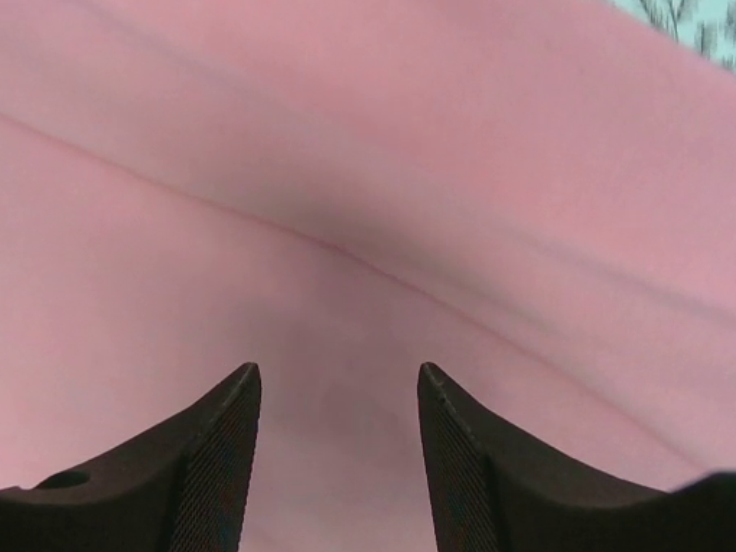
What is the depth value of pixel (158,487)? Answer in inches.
2.7 in
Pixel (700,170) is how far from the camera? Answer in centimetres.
17.6 cm
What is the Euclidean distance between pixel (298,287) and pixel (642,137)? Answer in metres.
0.114 m
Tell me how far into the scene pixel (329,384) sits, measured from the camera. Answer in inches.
7.2 in
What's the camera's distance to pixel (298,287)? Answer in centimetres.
18.1 cm
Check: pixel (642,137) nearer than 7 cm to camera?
no
